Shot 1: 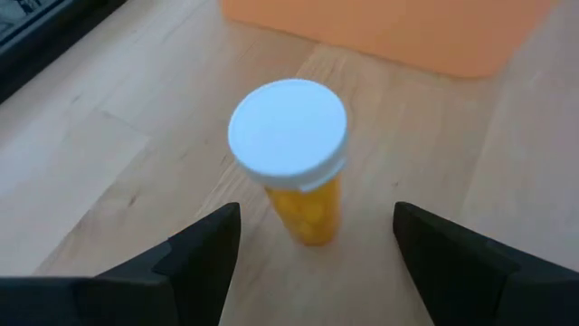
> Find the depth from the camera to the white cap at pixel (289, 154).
That's 5.9 centimeters.
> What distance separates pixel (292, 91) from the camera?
Looks like 6.6 centimeters.
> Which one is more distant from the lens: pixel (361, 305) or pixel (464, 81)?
Pixel (464, 81) lies farther out.
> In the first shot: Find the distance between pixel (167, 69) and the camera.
The camera is 17.1 centimeters from pixel (167, 69).
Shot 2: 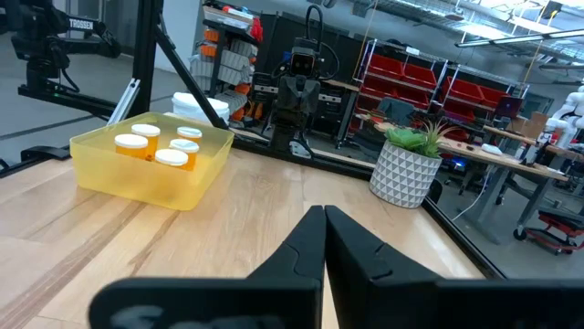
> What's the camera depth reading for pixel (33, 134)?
I'd estimate 236.8 centimeters.
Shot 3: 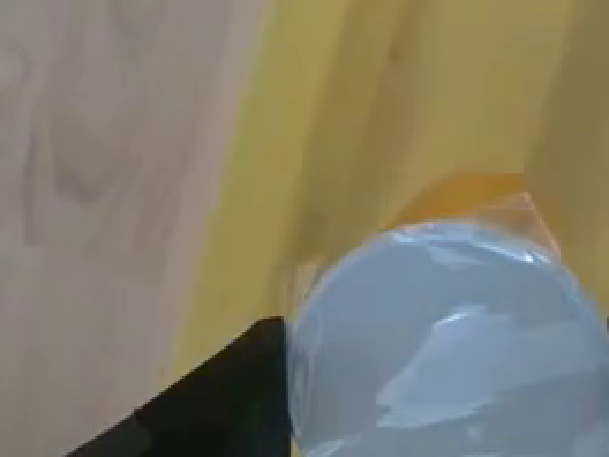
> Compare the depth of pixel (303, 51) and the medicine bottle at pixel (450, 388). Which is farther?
Looks like pixel (303, 51).
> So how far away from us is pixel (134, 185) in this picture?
22.6 centimeters, roughly.
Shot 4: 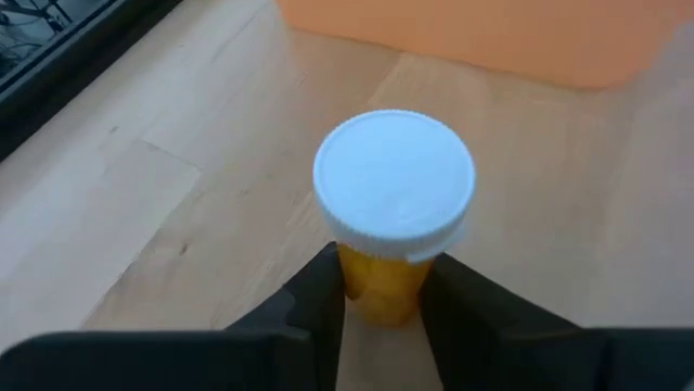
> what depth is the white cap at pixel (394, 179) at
Looks like 5.4 centimeters.
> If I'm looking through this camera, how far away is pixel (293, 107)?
It's roughly 15.6 centimeters from the lens.
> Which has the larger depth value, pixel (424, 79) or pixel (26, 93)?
Pixel (26, 93) is further.
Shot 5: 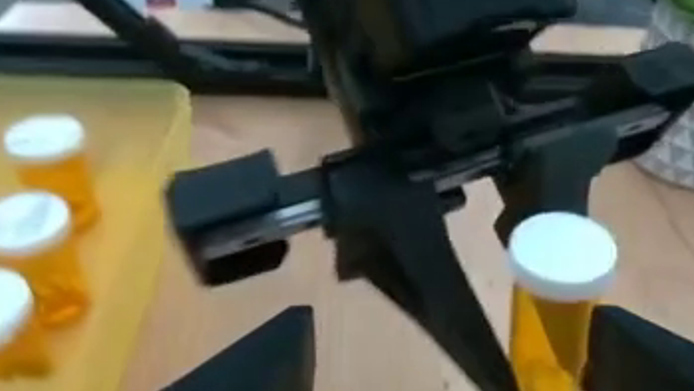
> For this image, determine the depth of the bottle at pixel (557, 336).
16.0 centimeters, roughly.
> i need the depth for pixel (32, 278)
About 34.0 centimeters.
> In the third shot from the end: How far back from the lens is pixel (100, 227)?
Approximately 22.9 centimeters.
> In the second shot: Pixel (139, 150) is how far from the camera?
Close to 44.2 centimeters.
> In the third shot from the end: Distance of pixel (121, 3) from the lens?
About 21.7 centimeters from the camera.
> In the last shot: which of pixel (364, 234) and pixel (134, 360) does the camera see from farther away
I think pixel (134, 360).
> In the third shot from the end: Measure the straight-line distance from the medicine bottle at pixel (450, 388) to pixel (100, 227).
Looks like 15.8 centimeters.
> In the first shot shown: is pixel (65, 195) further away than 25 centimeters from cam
no
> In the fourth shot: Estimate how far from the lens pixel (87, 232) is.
Roughly 14.2 centimeters.
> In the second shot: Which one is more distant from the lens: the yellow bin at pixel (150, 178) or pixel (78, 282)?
The yellow bin at pixel (150, 178) is the more distant one.
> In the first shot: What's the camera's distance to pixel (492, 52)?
Looks like 12.1 centimeters.
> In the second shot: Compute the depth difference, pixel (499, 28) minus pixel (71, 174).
390.4 centimeters behind.
